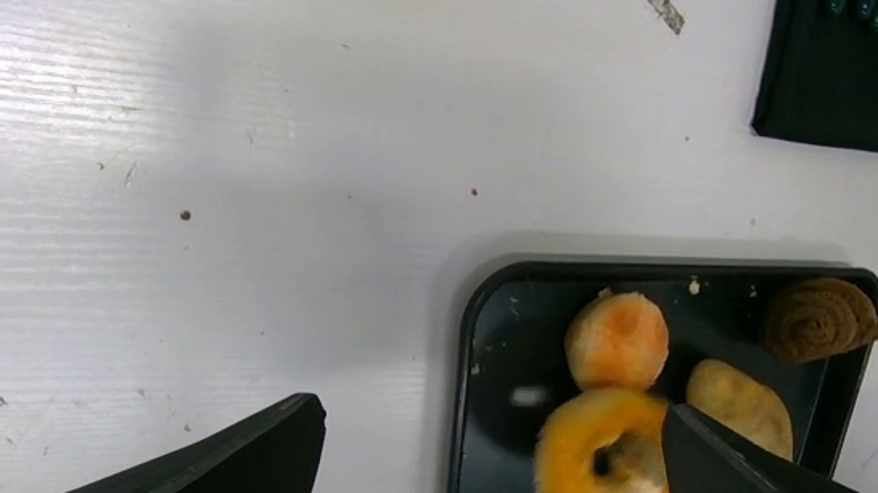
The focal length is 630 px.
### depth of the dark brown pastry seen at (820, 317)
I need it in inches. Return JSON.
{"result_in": 16.0}

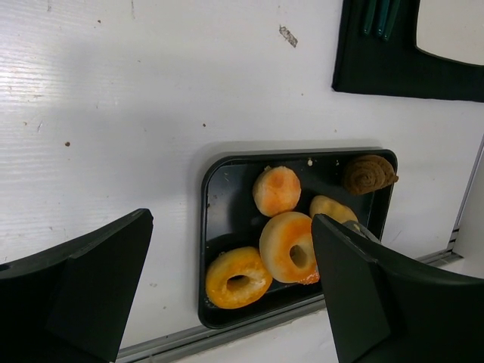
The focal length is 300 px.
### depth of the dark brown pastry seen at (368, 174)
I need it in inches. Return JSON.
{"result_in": 16.4}

